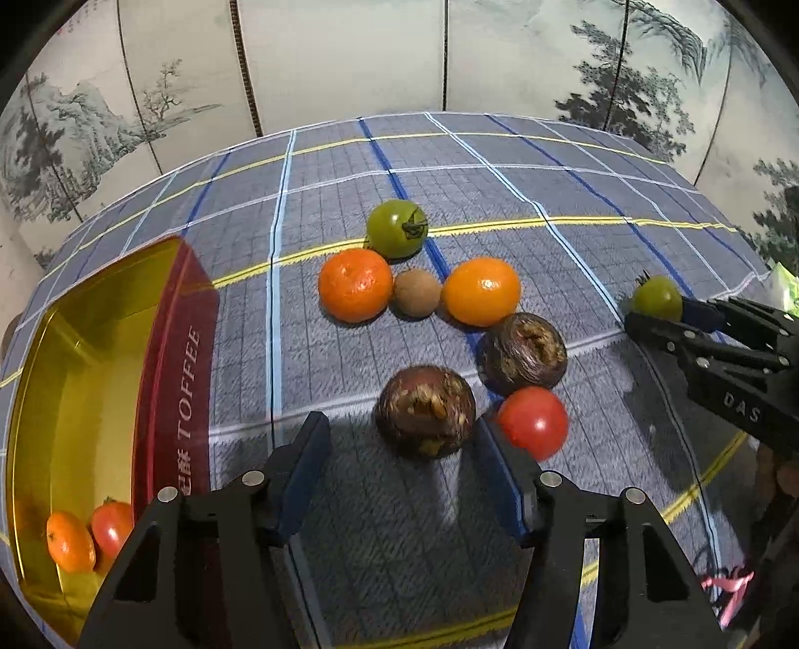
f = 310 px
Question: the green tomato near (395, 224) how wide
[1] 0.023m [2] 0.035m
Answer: 2

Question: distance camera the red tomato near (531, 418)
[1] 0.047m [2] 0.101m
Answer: 2

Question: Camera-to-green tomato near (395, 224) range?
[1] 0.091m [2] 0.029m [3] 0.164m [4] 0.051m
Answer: 3

